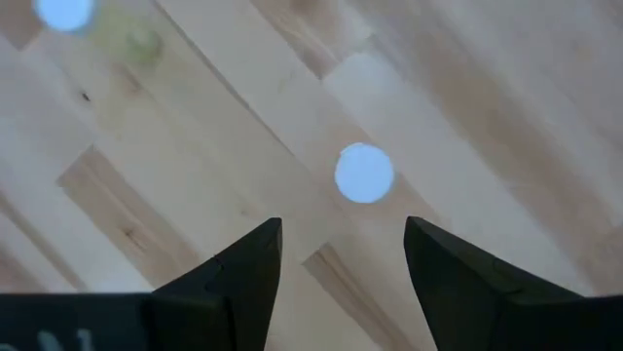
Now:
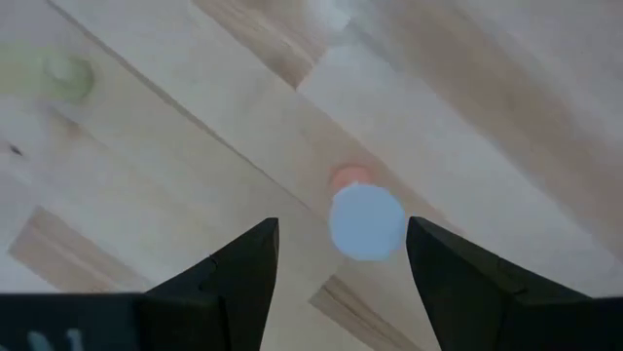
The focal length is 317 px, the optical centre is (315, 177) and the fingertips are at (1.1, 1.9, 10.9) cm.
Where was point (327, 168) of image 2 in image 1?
[336, 148]
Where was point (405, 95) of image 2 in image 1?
[408, 99]
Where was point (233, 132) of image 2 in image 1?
[264, 108]
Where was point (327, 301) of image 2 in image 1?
[321, 268]
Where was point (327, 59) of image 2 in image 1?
[349, 62]
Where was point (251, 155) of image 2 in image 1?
[276, 129]
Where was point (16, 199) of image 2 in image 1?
[75, 137]
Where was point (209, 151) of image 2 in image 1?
[242, 122]
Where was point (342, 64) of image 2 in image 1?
[360, 67]
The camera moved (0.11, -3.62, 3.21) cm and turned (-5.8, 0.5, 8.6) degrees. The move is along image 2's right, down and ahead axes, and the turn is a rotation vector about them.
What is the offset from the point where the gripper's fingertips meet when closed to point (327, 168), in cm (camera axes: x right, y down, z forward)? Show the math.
Match in image 1: (336, 148)
Lens distortion: small
Without the rotation = (336, 148) rotated by (5.8, -0.5, -8.6) degrees = (326, 113)
Shift in y = 113 - 168 = -55 px
Pixels from centre = 113 - 177 = -64 px
Depth = (focal length × move down - pixels from centre × move ahead) / shift = (317 × (-3.62) - (-64) × 3.21) / (-55) = (-1147.54 - (-205.44)) / (-55) = -942.1 / (-55) = 17.1 cm
Right of the camera = (x - centre x) × depth / focal length = (327 - 315) × 17.1 / 317 = 0.6 cm
Down from the camera = (y - centre y) × depth / focal length = (168 - 177) × 17.1 / 317 = -0.5 cm
From the fingertips = (right, down, depth) - fingertips = (0.6, -0.5, 17.1) - (1.1, 1.9, 10.9) = (-0.5, -2.4, 6.2) cm
Between the fingers? no
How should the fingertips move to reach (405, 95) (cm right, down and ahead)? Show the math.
Match in image 1: (408, 99)
Lens distortion: small
Without the rotation = (408, 99) rotated by (5.8, -0.5, -8.6) degrees = (392, 51)
Shift in y = 51 - 95 = -44 px
Pixels from centre = 51 - 177 = -126 px
Depth = (focal length × move down - pixels from centre × move ahead) / shift = (317 × (-3.62) - (-126) × 3.21) / (-44) = (-1147.54 - (-404.46)) / (-44) = -743.08 / (-44) = 16.9 cm
Right of the camera = (x - centre x) × depth / focal length = (405 - 315) × 16.9 / 317 = 4.8 cm
Down from the camera = (y - centre y) × depth / focal length = (95 - 177) × 16.9 / 317 = -4.4 cm
From the fingertips = (right, down, depth) - fingertips = (4.8, -4.4, 16.9) - (1.1, 1.9, 10.9) = (3.7, -6.3, 6.0) cm
Between the fingers? no
